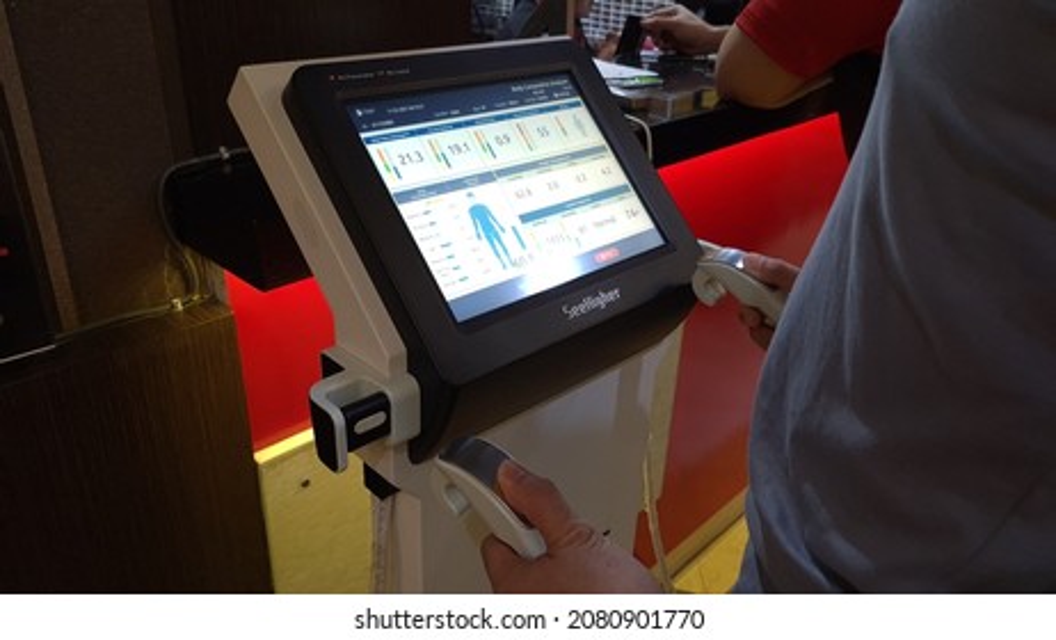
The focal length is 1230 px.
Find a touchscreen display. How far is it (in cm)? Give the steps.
Position in the image: (504, 188)
Endpoints: (348, 115), (654, 248)
Size in the image = sqrt((654 - 348)^2 + (248 - 115)^2) = 334 px
Actual size ≈ 28.2 cm
Depth = focal length * actual size / size in the image = 1230 * 28.2 / 334 = 103.9 cm
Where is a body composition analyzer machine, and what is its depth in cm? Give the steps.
Position in the image: (478, 286)
Endpoints: (419, 53), (542, 552)
Size in the image = sqrt((542 - 419)^2 + (552 - 53)^2) = 514 px
Actual size ≈ 42.7 cm
Depth = focal length * actual size / size in the image = 1230 * 42.7 / 514 = 102.2 cm
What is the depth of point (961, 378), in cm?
82.5
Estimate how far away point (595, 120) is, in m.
1.146
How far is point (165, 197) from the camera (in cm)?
115.4
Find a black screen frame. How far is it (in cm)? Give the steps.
Position in the image: (398, 245)
Endpoints: (293, 76), (627, 309)
Size in the image = sqrt((627 - 293)^2 + (309 - 76)^2) = 407 px
Actual size ≈ 31.9 cm
Depth = focal length * actual size / size in the image = 1230 * 31.9 / 407 = 96.4 cm
